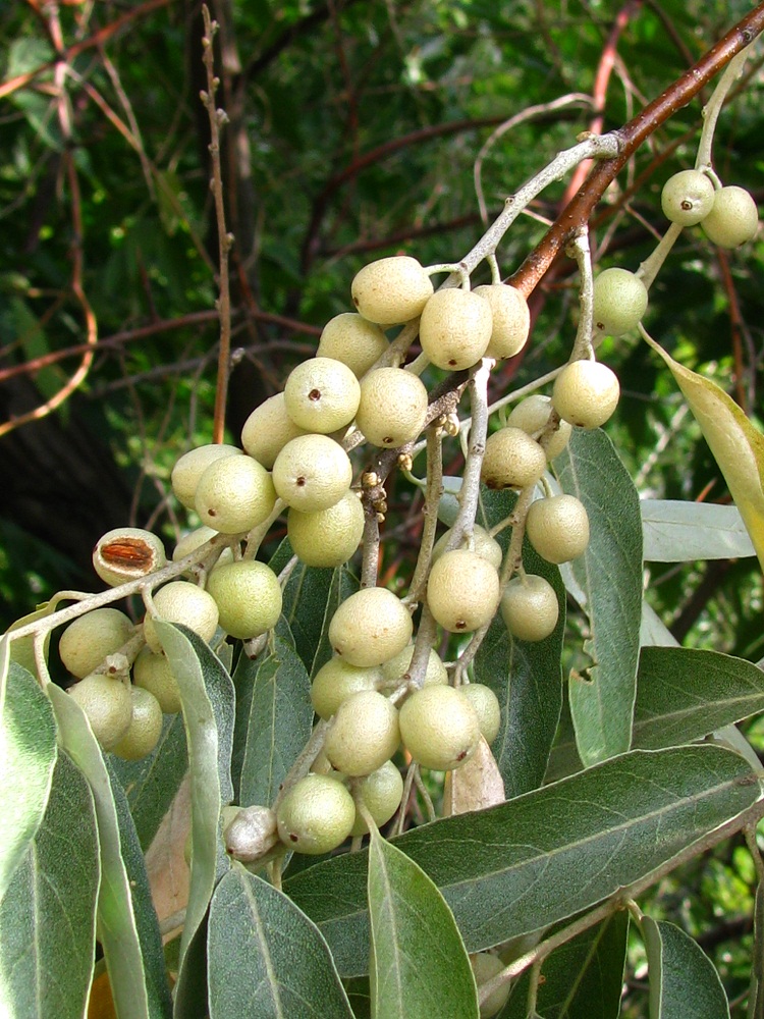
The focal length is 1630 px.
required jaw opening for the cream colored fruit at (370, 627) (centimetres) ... 1.1
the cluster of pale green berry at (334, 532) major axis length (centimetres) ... 11.6
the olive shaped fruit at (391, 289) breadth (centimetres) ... 1.0
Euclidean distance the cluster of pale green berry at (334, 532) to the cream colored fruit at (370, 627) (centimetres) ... 1.6
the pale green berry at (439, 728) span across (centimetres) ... 1.2
